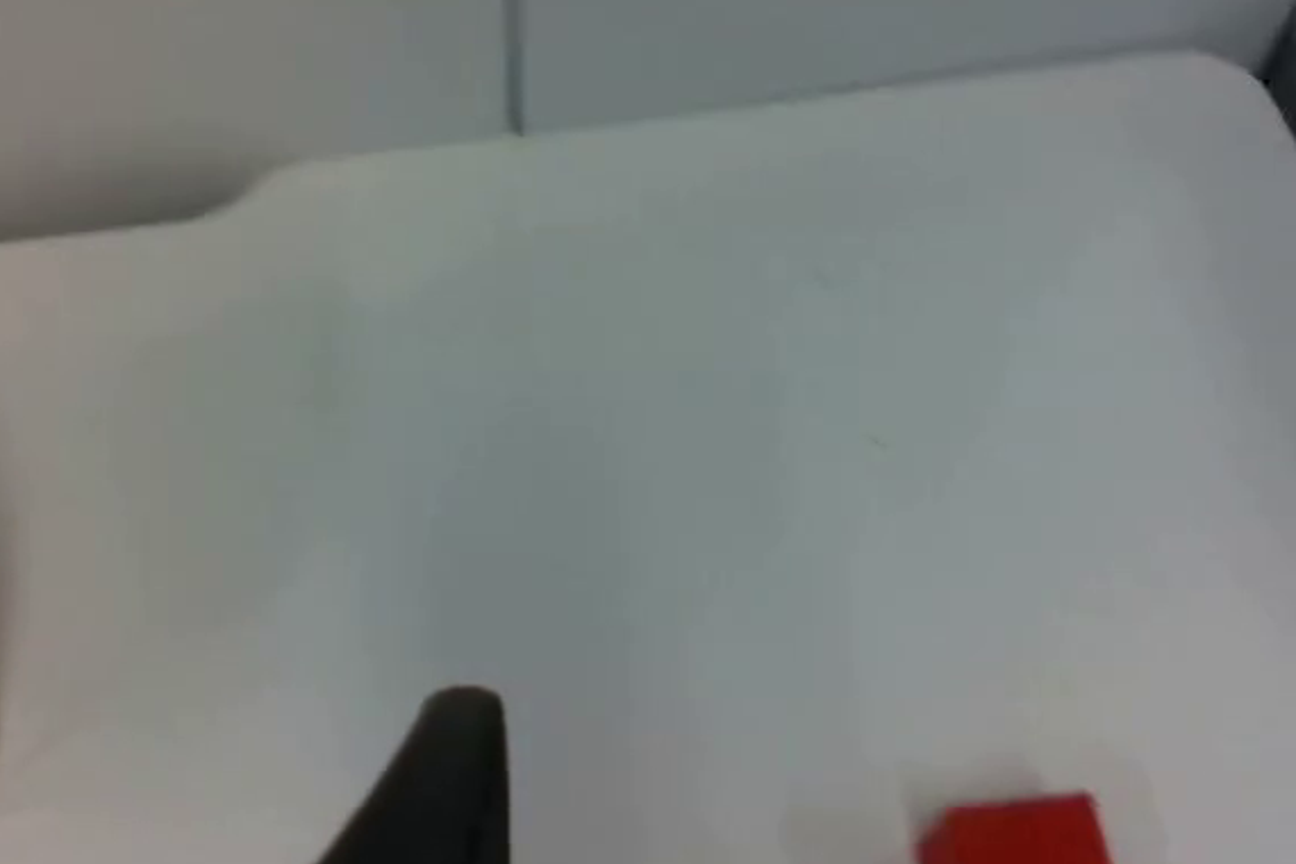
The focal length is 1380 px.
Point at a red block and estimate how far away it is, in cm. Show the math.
Location: (1012, 860)
Opposite edges: (917, 854), (1108, 854)
Apparent size = 1108 - 917 = 191 px
Real size ~ 6.5 cm
Depth = focal length * real size / apparent size = 1380 * 6.5 / 191 = 47.0 cm
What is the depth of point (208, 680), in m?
0.541
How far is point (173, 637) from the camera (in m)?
0.552
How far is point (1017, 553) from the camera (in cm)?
56.5
